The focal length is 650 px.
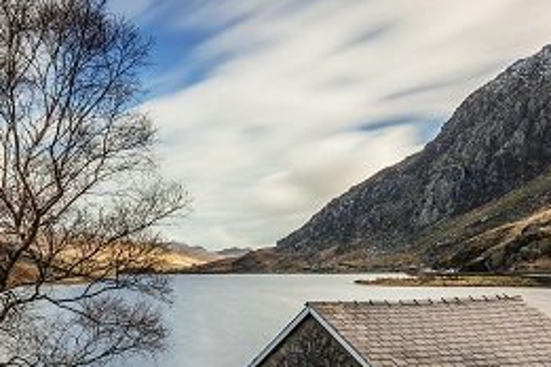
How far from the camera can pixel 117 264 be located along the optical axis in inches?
468

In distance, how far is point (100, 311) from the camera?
12784mm

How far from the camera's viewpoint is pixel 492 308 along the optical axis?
76.8ft

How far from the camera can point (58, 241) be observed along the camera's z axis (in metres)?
11.8

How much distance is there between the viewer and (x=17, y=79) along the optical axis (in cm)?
1131

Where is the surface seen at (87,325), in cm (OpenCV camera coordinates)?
(-390, 296, 1297)

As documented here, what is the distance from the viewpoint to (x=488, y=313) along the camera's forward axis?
2309cm

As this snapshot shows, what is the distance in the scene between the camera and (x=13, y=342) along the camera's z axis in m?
14.3

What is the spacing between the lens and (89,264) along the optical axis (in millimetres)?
11998

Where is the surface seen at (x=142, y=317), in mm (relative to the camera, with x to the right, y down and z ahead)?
(-2678, 2702, 12778)

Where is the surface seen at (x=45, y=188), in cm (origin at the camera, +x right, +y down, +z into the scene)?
(-428, 7, 1169)

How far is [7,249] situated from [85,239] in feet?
5.25

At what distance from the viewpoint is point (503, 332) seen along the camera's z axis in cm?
2221

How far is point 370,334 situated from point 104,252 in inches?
418
